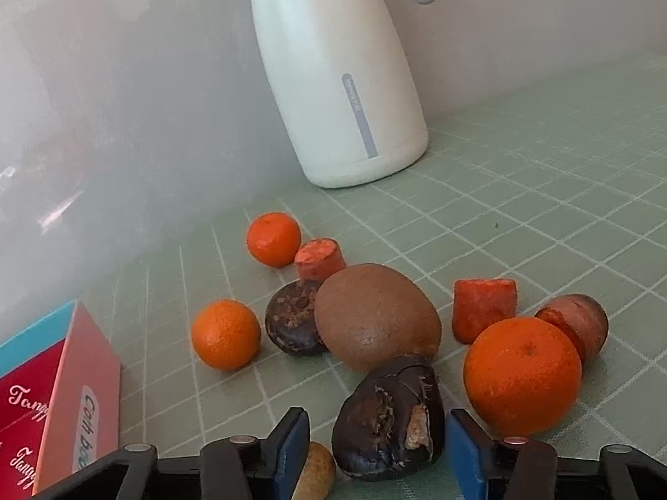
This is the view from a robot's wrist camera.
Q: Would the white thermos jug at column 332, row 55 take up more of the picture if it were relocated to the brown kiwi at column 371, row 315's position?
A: yes
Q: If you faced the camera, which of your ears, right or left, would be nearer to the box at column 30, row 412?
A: right
